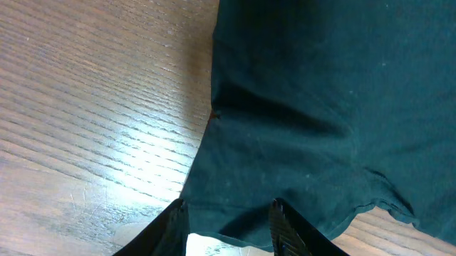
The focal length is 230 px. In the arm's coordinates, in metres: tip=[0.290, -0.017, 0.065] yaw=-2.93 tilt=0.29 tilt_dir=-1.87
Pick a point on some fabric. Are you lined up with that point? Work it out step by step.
Fabric: at (330, 137)
Spot straight below the gripper: (213, 153)
Error right in the image ≈ 0.090 m
Error up in the image ≈ 0.010 m
Image right, in the arm's axes = (cos(yaw), sin(yaw)) = (cos(-2.93), sin(-2.93)) = (-0.978, -0.210)
Image up, in the arm's axes = (-sin(yaw), cos(yaw)) = (0.210, -0.978)
Move = error right * image right + error up * image up = 0.090 * (-0.978, -0.210) + 0.010 * (0.210, -0.978) = (-0.086, -0.029) m
New position = tip + move = (0.290, -0.017) + (-0.086, -0.029) = (0.204, -0.046) m
Distance to move = sqrt((-0.086)^2 + (-0.029)^2) = 0.091 m
Lined up (within 0.02 m)? 0.091 >= 0.02, so no
